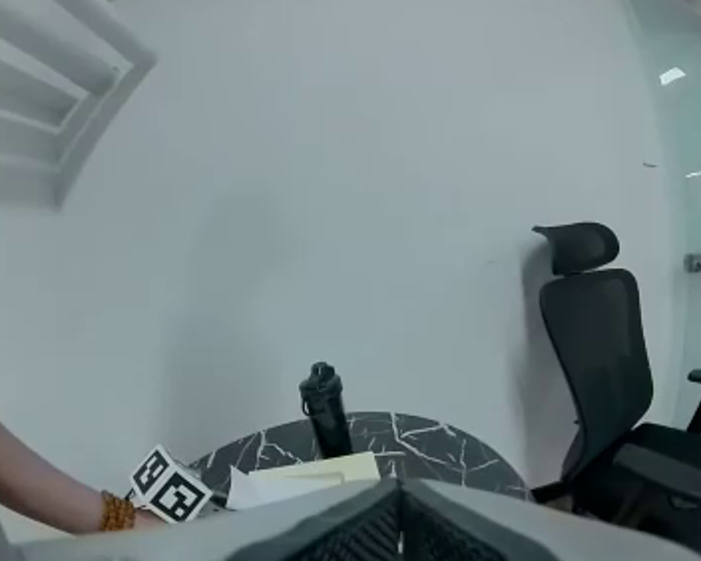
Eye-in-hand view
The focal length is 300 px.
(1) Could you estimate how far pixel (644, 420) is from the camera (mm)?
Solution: The camera is 920mm from pixel (644, 420).
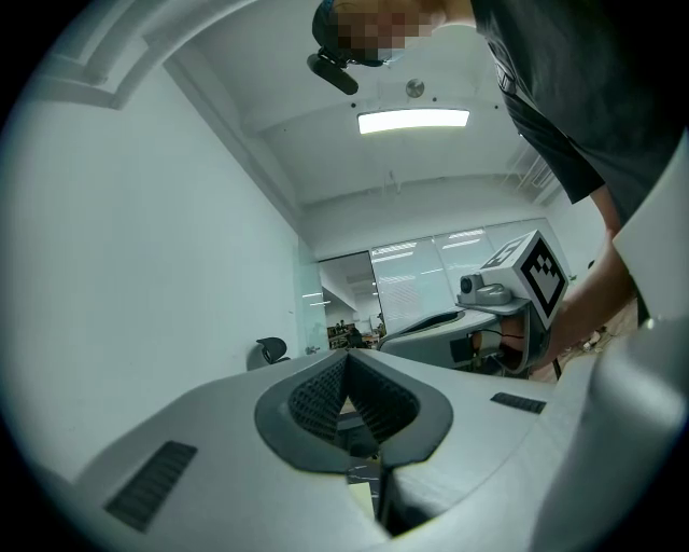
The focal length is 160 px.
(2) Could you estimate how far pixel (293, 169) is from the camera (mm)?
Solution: The camera is 2225mm from pixel (293, 169).
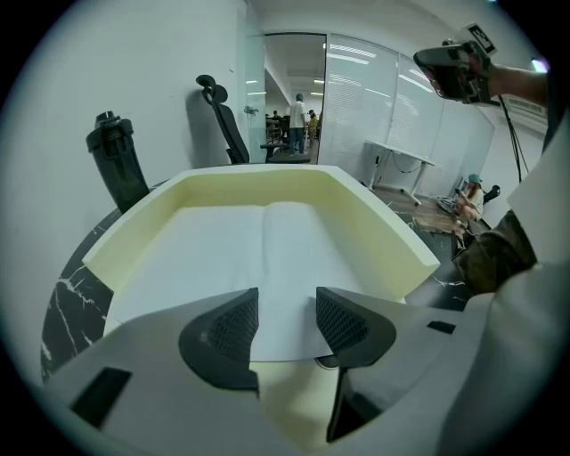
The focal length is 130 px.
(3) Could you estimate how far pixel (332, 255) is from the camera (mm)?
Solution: The camera is 152mm from pixel (332, 255).
